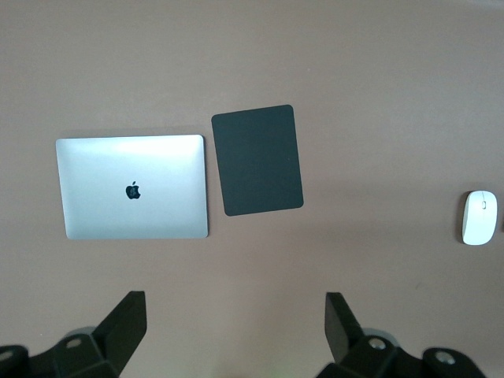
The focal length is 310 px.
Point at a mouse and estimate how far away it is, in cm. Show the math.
Location: (480, 218)
Edge pixels: (477, 245), (481, 190)
Span in the image = √((481 - 477)² + (245 - 190)²) = 55 px
Physical span ≈ 11.3 cm
Distance = focal length × physical span / span in the image = 310 × 11.3 / 55 = 63.7 cm
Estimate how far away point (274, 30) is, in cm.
58.5
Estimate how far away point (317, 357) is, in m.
0.681
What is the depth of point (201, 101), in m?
0.607
